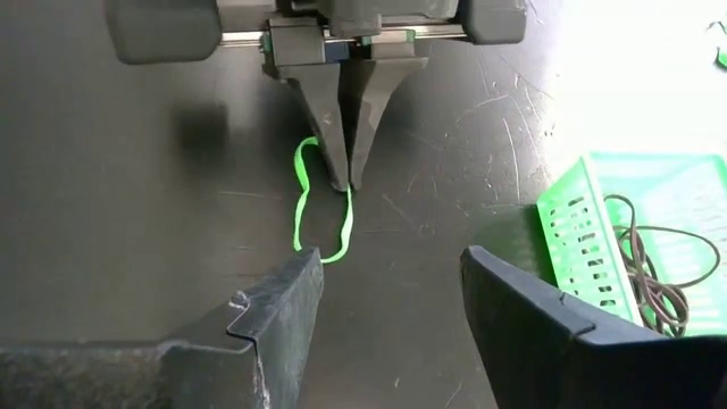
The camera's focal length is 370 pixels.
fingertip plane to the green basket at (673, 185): 131 mm
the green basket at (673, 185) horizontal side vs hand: right
